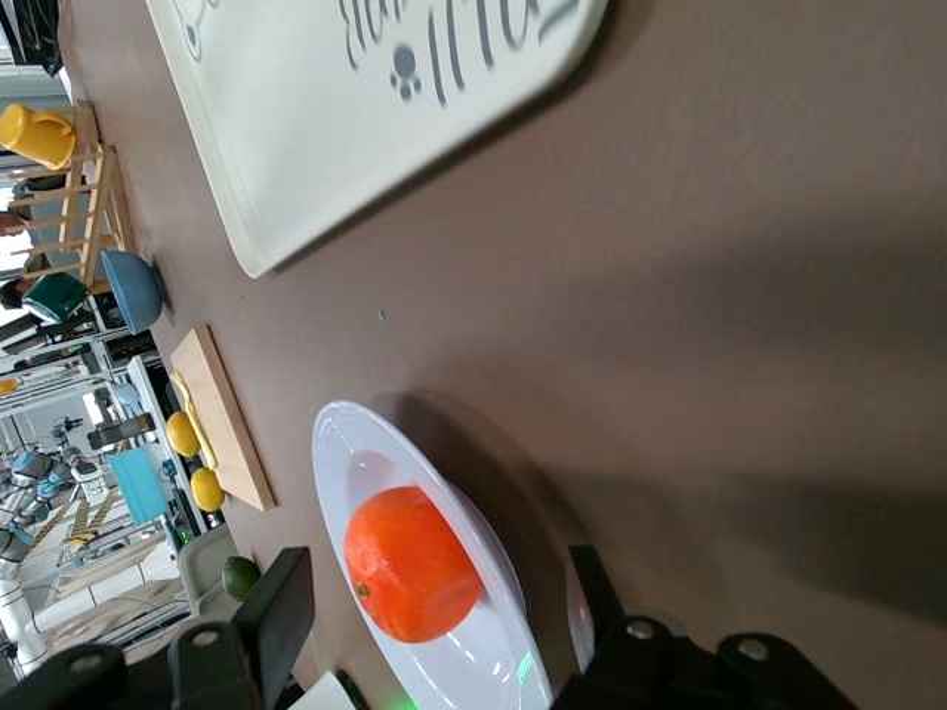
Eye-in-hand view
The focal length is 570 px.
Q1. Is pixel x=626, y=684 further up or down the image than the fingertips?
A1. Pixel x=626, y=684 is further down in the image.

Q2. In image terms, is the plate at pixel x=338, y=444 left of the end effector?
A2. yes

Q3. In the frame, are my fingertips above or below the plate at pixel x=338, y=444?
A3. In the frame, the fingertips are below the plate at pixel x=338, y=444.

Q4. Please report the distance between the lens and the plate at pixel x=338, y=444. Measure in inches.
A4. The depth is 12.9 inches.

